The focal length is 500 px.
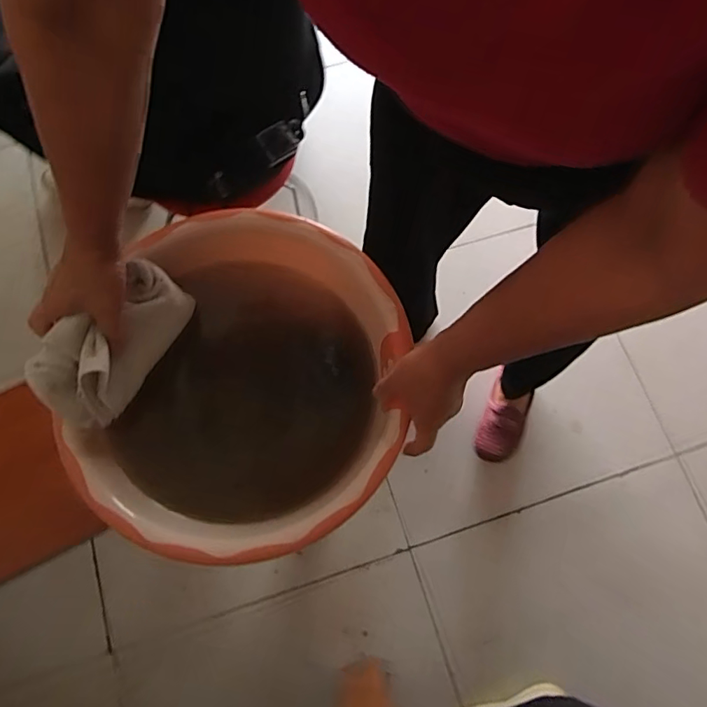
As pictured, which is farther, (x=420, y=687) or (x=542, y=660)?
(x=542, y=660)

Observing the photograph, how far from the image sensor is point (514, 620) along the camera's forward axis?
105.2 cm

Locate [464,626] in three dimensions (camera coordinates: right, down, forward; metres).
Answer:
(0.226, 0.557, 1.018)

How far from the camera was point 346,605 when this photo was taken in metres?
0.977

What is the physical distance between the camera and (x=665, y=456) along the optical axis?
107.9cm

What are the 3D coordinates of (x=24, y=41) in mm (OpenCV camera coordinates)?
(-197, -187, 300)

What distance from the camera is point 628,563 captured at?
3.673 feet

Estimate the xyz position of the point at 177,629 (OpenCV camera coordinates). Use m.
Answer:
(-0.322, 0.505, 0.912)

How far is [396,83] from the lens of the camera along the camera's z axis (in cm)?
28.4

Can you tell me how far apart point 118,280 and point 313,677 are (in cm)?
81.4

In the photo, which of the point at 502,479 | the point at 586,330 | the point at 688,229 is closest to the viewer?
the point at 688,229

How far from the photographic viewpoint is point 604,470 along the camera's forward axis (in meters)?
1.090

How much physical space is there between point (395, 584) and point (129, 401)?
2.298 feet

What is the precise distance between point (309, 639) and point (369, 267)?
76.2 cm

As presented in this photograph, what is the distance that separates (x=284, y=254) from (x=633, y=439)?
895 mm

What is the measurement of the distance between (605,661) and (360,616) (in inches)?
20.08

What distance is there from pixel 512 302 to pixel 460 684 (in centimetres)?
88.6

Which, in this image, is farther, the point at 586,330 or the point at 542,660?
the point at 542,660

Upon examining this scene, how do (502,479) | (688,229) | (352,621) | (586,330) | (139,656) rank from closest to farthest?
(688,229)
(586,330)
(139,656)
(352,621)
(502,479)

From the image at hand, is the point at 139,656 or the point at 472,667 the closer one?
the point at 139,656

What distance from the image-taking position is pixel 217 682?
88.8 cm

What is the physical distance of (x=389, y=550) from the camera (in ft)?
3.315

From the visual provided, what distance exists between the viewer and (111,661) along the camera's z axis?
3.114 ft
